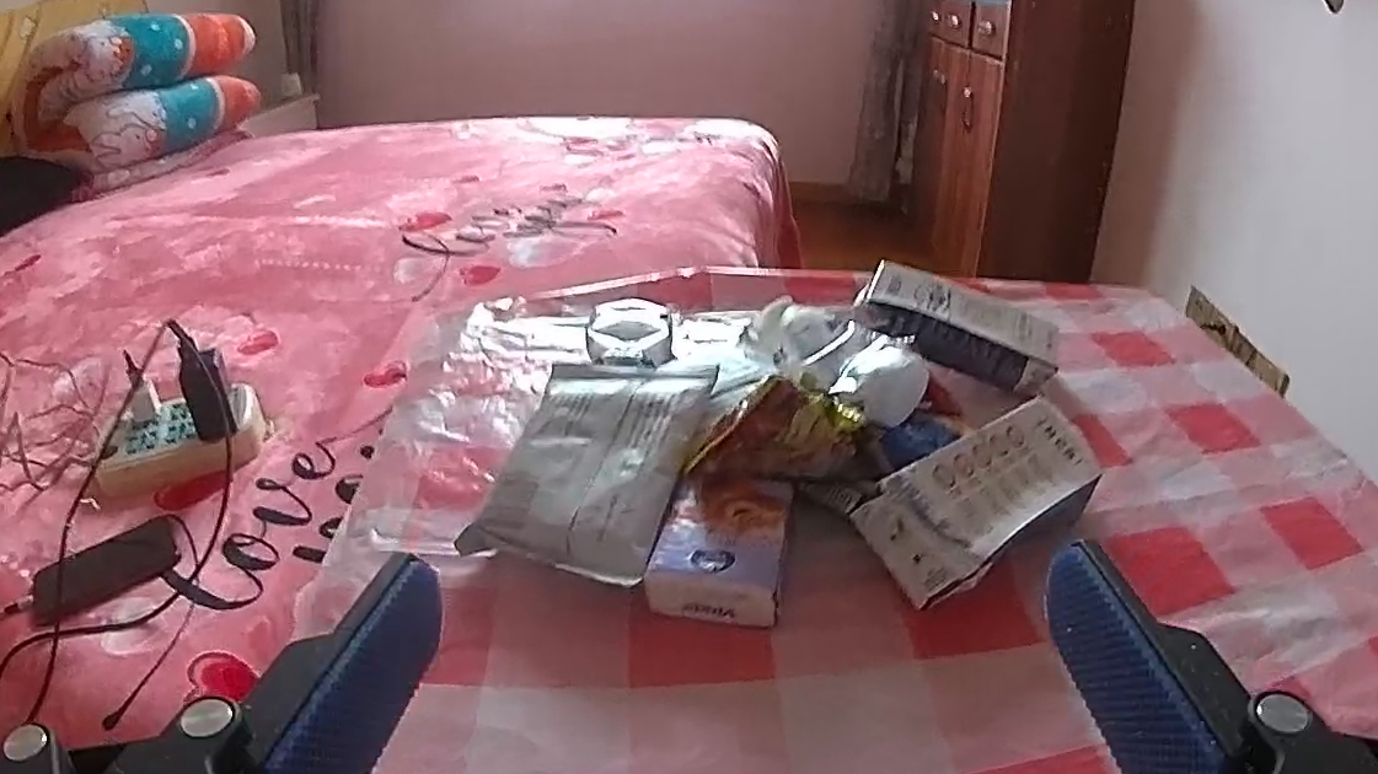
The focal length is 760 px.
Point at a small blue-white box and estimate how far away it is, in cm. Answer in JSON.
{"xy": [723, 554], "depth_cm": 29.9}
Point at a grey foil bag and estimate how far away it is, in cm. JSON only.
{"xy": [586, 469], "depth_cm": 33.7}
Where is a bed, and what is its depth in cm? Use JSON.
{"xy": [362, 231], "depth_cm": 98.5}
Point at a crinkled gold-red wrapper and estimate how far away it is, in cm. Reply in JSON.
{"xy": [783, 422], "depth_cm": 33.4}
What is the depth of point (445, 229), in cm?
99.9
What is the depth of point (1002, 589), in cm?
31.6
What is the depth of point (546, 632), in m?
0.289
